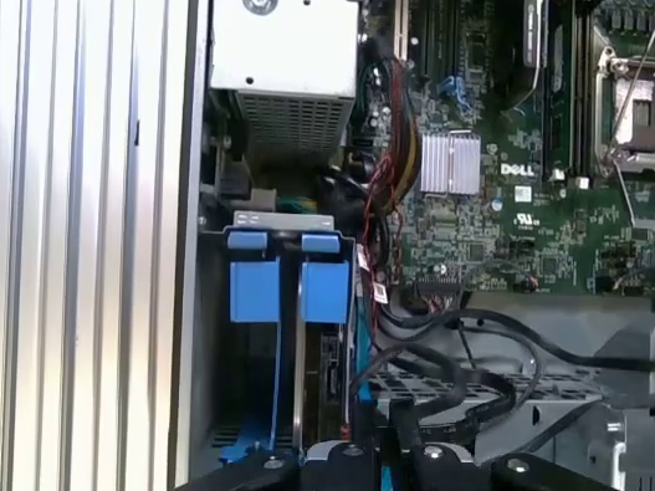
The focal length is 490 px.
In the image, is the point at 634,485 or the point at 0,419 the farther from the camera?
the point at 0,419

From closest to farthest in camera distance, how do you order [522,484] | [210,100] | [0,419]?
[522,484] < [210,100] < [0,419]

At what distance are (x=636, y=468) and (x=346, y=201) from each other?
9.27 inches

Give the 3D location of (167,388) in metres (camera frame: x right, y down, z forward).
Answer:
(-0.116, 0.104, 0.355)

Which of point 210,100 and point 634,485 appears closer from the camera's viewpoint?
point 210,100

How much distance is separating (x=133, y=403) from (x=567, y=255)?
1.117 ft

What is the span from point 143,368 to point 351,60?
0.261m

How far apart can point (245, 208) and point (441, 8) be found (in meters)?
0.233

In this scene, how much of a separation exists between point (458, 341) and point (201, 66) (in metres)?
0.262

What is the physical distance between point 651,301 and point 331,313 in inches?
12.07

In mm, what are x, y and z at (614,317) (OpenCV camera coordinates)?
(228, 57, 380)

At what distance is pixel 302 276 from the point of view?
0.708 ft

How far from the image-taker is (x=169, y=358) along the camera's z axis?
357 millimetres

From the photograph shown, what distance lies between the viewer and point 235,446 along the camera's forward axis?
0.802ft

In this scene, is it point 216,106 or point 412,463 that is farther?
point 216,106

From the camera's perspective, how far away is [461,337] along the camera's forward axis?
0.352 metres

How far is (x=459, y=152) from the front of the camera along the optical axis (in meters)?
0.360

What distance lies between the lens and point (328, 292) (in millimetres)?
216

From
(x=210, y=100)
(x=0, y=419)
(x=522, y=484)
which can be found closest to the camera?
(x=522, y=484)

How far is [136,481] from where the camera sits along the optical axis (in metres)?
0.347

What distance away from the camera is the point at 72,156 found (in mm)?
362

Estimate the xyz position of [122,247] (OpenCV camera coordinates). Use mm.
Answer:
(-149, 2, 360)

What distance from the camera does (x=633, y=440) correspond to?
280 millimetres
